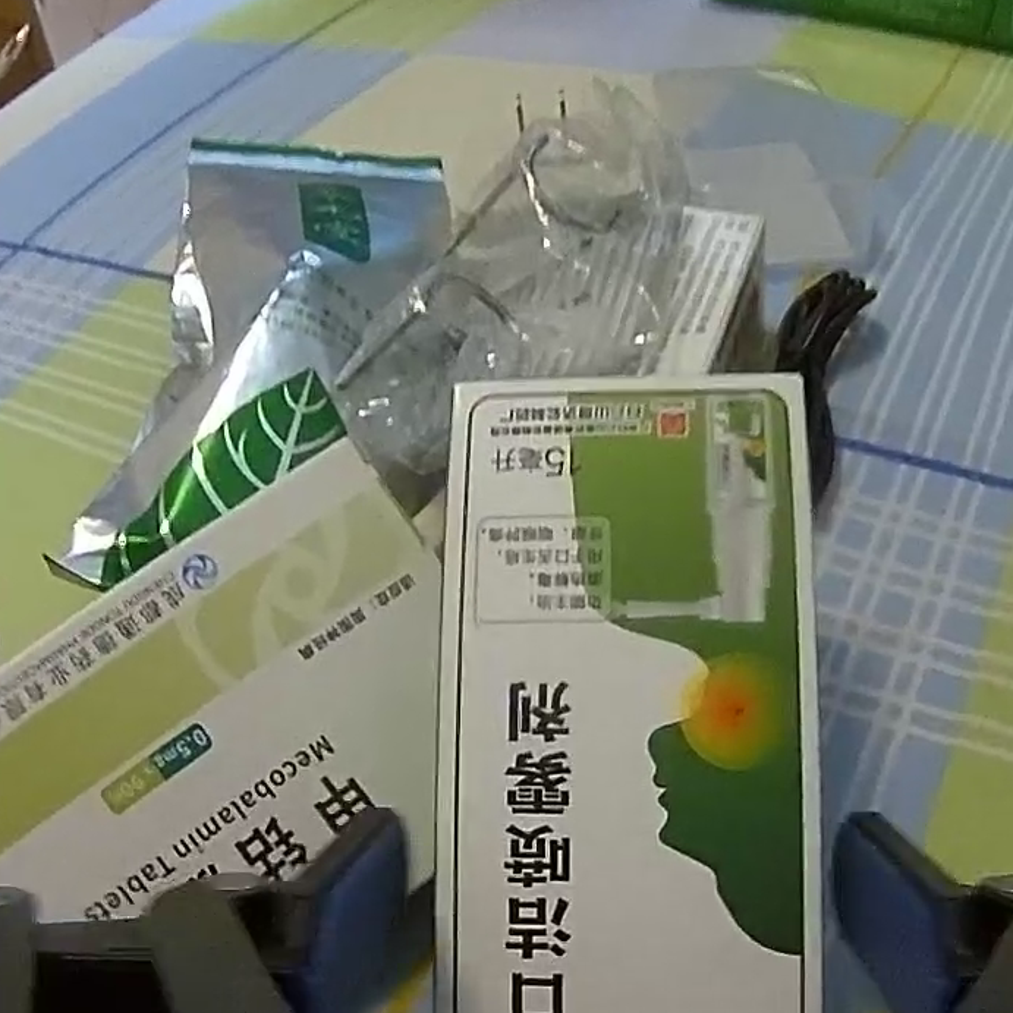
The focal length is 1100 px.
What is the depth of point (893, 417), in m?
0.261
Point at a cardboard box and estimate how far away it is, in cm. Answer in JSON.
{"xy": [632, 836], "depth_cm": 14.5}
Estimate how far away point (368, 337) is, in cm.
22.4
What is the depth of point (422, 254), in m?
0.278
